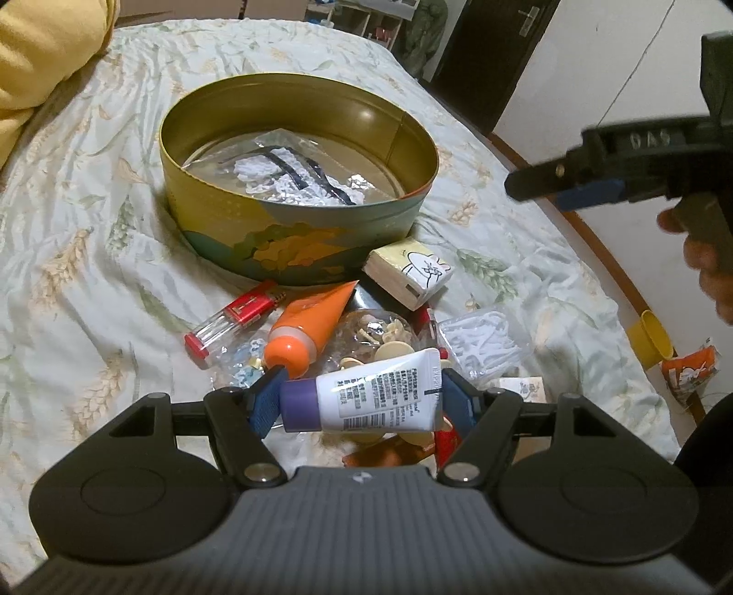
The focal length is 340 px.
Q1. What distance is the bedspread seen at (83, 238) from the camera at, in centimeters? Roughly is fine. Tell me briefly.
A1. Seen from the camera, the bedspread seen at (83, 238) lies at a depth of 21 centimeters.

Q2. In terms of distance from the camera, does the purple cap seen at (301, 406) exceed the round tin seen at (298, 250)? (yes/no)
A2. No

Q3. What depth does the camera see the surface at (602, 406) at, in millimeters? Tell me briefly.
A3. In camera coordinates, the surface at (602, 406) has a depth of 264 millimeters.

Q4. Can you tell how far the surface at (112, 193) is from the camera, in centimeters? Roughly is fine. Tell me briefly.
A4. From where the picture was taken, the surface at (112, 193) is about 25 centimeters away.

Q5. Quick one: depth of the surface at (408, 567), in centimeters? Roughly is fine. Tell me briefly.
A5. The distance from the camera to the surface at (408, 567) is 4 centimeters.

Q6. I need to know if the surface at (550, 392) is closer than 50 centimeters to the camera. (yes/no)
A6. Yes

